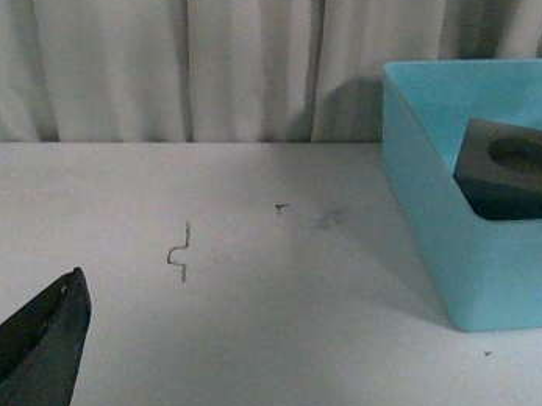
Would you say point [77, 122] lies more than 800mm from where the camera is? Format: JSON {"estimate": false}
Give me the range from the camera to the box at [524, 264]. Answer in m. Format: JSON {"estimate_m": 0.392}
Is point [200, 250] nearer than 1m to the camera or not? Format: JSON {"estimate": true}
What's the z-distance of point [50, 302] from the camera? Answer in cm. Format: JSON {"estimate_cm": 9.1}
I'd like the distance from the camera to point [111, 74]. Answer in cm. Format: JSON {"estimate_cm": 57.2}
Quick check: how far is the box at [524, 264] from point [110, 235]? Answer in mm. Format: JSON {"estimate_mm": 319}
